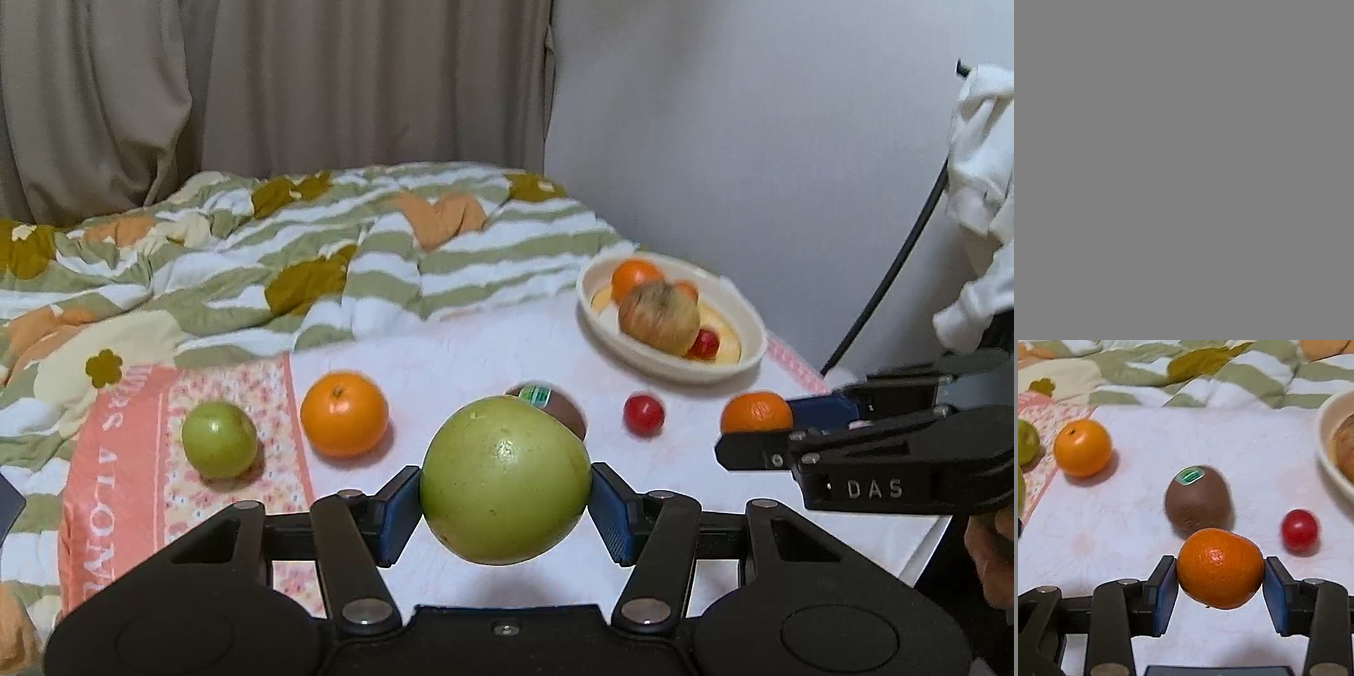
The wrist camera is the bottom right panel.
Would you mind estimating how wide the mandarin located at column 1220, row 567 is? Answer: ~0.033 m
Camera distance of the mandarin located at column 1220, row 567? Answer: ~0.130 m
